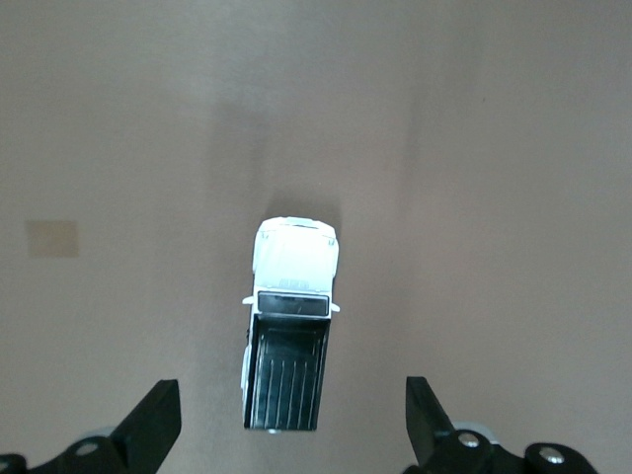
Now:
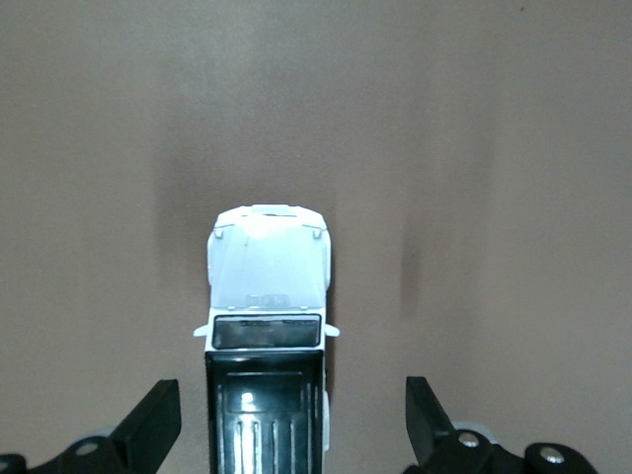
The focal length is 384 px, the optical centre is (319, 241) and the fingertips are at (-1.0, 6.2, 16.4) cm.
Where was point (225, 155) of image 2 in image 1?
[268, 179]
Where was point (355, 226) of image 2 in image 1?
[354, 237]
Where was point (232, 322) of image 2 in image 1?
[270, 296]
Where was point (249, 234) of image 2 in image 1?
[285, 237]
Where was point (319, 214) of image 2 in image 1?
[332, 228]
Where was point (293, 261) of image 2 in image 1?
[314, 258]
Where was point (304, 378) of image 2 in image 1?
[316, 336]
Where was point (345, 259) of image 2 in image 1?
[345, 260]
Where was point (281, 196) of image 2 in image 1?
[305, 211]
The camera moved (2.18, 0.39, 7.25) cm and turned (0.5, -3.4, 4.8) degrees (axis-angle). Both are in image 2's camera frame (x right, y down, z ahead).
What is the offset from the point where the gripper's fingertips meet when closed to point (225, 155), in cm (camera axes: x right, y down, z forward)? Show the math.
Same point in image 1: (268, 179)
Lens distortion: small
Corrected for the turn = (268, 179) rotated by (-0.5, 3.4, -4.8) degrees = (286, 186)
Parallax in x = 286 - 225 = 61 px
Pixels from centre = 286 - 319 = -33 px
Depth = (focal length · move right - pixels from centre · move ahead) / parallax = (384 · 2.18 - (-33) · 7.25) / 61 = (837.12 - (-239.25)) / 61 = 1076.37 / 61 = 17.6 cm
Right of the camera = (x - centre x) · depth / focal length = (225 - 319) · 17.6 / 384 = -4.3 cm
Down from the camera = (y - centre y) · depth / focal length = (155 - 241) · 17.6 / 384 = -3.9 cm
From the fingertips = (right, down, depth) - fingertips = (-4.3, -3.9, 17.6) - (-1.0, 6.2, 16.4) = (-3.3, -10.1, 1.2) cm
Would closing now pinch that exact spot? no
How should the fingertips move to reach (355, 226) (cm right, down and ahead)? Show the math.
Same point in image 1: (354, 237)
Lens distortion: small
Corrected for the turn = (354, 237) rotated by (-0.5, 3.4, -4.8) degrees = (377, 236)
Parallax in x = 377 - 355 = 22 px
Pixels from centre = 377 - 319 = 58 px
Depth = (focal length · move right - pixels from centre · move ahead) / parallax = (384 · 2.18 - 58 · 7.25) / 22 = (837.12 - 420.5) / 22 = 416.62 / 22 = 18.9 cm
Right of the camera = (x - centre x) · depth / focal length = (355 - 319) · 18.9 / 384 = 1.8 cm
Down from the camera = (y - centre y) · depth / focal length = (226 - 241) · 18.9 / 384 = -0.7 cm
From the fingertips = (right, down, depth) - fingertips = (1.8, -0.7, 18.9) - (-1.0, 6.2, 16.4) = (2.8, -6.9, 2.5) cm
Would closing now pinch that exact spot? no
